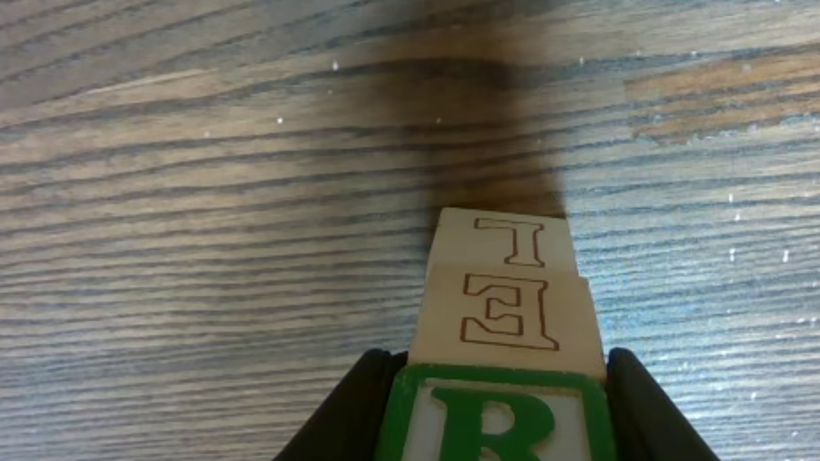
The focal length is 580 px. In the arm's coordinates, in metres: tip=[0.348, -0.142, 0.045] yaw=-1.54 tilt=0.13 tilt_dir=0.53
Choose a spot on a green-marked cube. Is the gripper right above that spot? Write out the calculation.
Green-marked cube: at (494, 433)
Spot straight below the gripper: (493, 246)
Offset right in the picture ≈ 0.003 m
Offset up in the picture ≈ 0.012 m, ignoring height (the point only appears below the landing spot because of the viewpoint)
Picture right, in the arm's axes = (cos(yaw), sin(yaw)) = (cos(-1.54), sin(-1.54)) = (0.031, -1.000)
Picture up, in the arm's axes = (-sin(yaw), cos(yaw)) = (1.000, 0.031)
Move = offset right × picture right + offset up × picture up = 0.003 × (0.031, -1.000) + 0.012 × (1.000, 0.031) = (0.012, -0.003) m
Goal = tip + move = (0.348, -0.142) + (0.012, -0.003) = (0.360, -0.145) m
Length of the move = √(0.012² + (-0.003)²) = 0.012 m
Lined up (within 0.02 m)? 0.012 < 0.02, so yes
